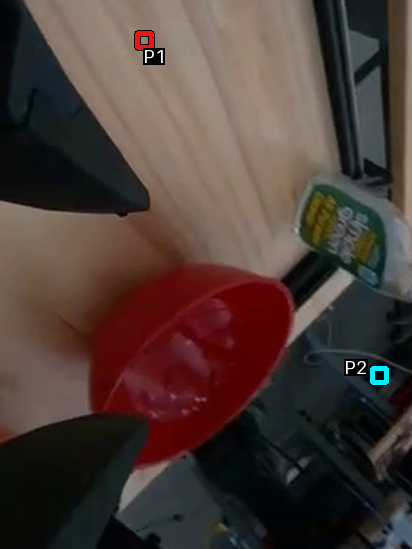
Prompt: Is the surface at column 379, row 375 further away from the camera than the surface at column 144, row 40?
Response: Yes.

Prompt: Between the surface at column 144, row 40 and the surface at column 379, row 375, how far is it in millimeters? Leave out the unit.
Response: 3714

